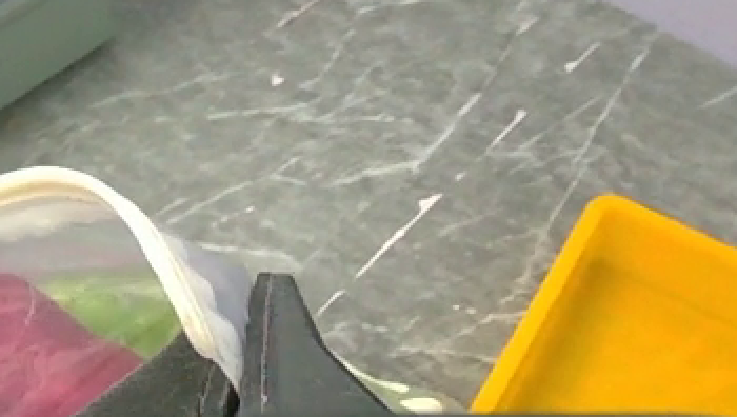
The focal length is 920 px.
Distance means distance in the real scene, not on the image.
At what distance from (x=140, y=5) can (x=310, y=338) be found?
2.558 ft

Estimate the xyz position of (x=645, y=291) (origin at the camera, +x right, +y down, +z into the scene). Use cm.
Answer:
(19.3, 5.8, 66.4)

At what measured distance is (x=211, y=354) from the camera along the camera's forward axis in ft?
0.338

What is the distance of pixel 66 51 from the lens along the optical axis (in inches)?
29.99

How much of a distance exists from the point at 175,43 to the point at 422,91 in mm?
225

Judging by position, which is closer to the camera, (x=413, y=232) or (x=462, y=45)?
(x=413, y=232)

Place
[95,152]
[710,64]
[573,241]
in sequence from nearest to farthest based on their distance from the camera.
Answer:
[573,241] < [95,152] < [710,64]

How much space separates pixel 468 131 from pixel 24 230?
0.593m

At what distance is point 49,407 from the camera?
185 mm

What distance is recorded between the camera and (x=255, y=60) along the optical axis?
79.4 centimetres

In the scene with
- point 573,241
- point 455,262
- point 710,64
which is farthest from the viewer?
point 710,64

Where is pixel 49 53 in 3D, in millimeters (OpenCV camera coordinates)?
(-271, -131, 748)

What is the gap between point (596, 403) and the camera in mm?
617

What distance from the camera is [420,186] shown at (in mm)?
719

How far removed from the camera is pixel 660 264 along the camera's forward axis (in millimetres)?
648

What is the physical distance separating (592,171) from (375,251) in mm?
186

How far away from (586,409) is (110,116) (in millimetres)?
438

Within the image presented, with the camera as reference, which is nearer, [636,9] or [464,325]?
[464,325]

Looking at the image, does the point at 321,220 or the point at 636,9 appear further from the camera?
the point at 636,9

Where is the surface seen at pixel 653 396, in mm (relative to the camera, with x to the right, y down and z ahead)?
(185, 123, 621)

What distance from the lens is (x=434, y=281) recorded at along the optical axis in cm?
67.0

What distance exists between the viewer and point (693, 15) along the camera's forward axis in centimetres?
79.8

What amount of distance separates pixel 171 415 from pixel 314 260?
595 millimetres
